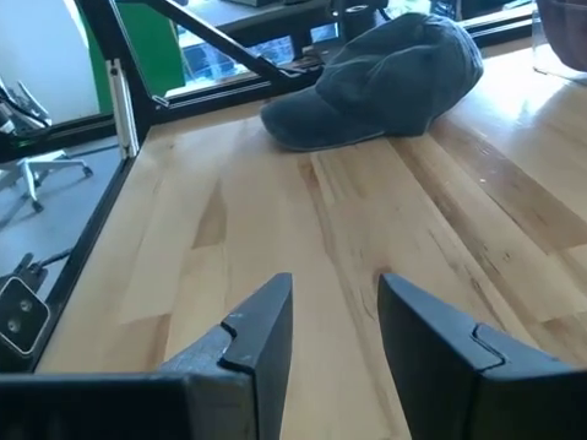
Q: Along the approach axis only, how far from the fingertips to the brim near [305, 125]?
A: 36.5 cm
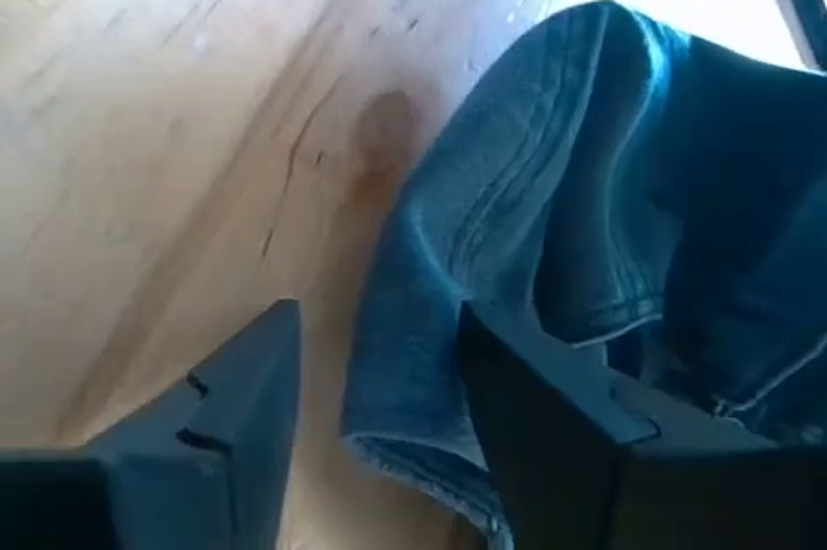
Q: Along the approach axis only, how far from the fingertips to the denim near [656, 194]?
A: 3.3 cm
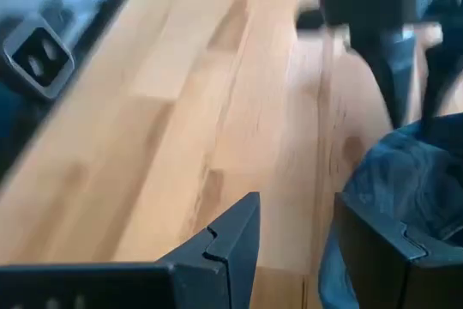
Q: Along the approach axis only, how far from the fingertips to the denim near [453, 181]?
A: 9.3 cm
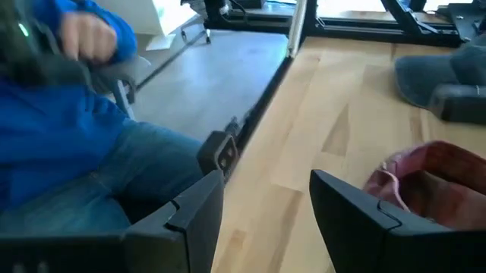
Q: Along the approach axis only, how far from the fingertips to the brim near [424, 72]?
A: 28.9 cm
